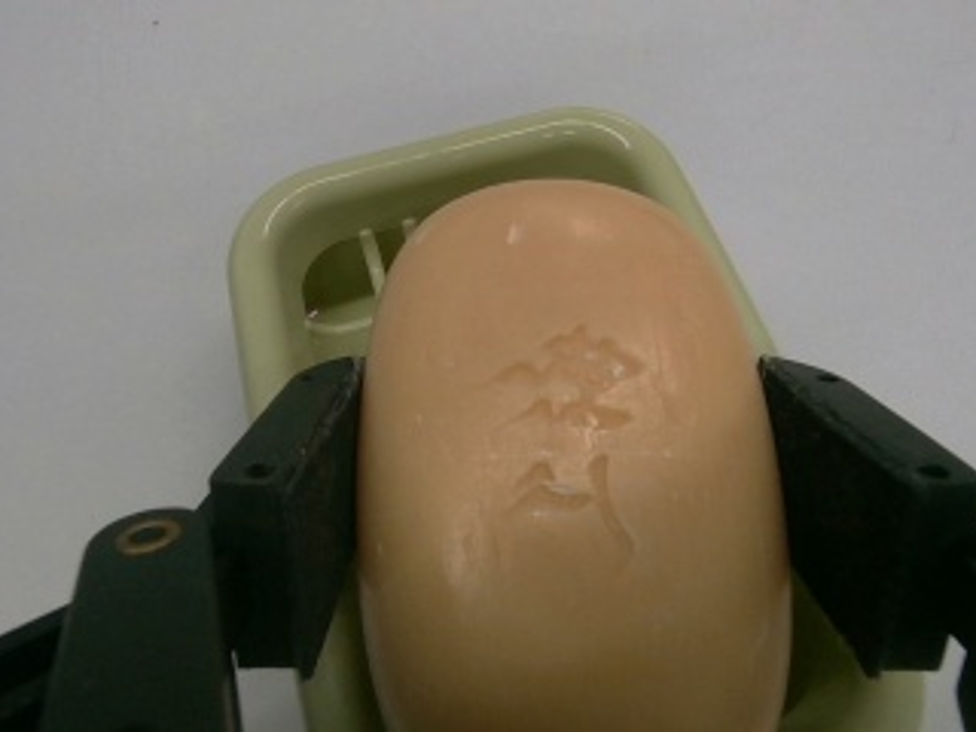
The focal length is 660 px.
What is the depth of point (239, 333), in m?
0.114
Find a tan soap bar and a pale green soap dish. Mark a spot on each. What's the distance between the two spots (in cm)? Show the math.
Tan soap bar: pixel (577, 587), depth ≈ 7.1 cm
Pale green soap dish: pixel (327, 224), depth ≈ 12.7 cm
Gap in the image plane ≈ 6.5 cm
Depth gap = 12.7 - 7.1 = 5.6 cm
Distance = √(gap in the image plane² + depth gap²) = √(6.5² + 5.6²) = 8.6 cm
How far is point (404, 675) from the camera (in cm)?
7.4
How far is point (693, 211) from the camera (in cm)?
12.3
